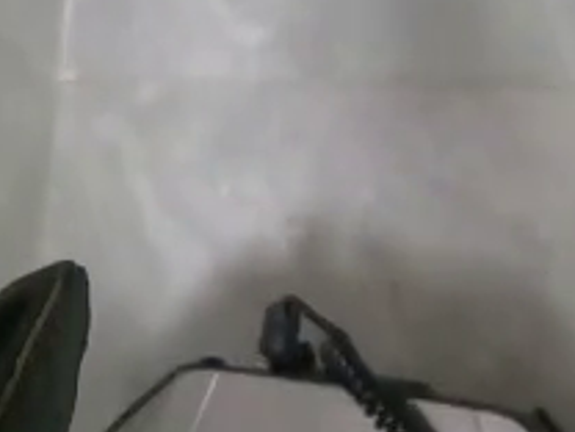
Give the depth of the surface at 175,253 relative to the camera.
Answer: around 0.915 m
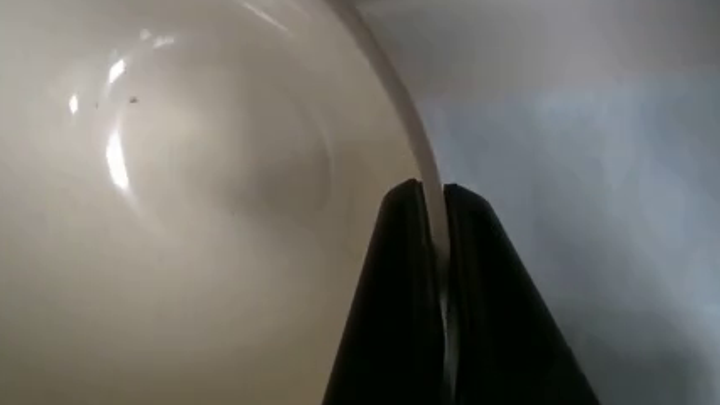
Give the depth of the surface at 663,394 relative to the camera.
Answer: around 0.593 m
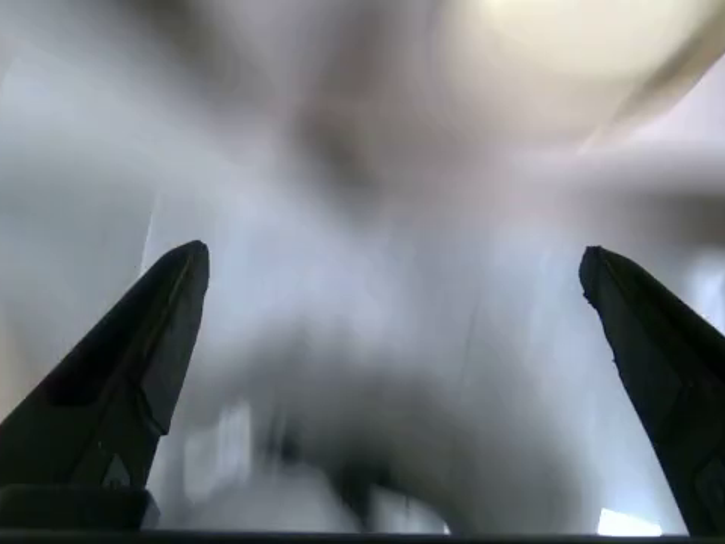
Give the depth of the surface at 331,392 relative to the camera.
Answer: around 0.742 m
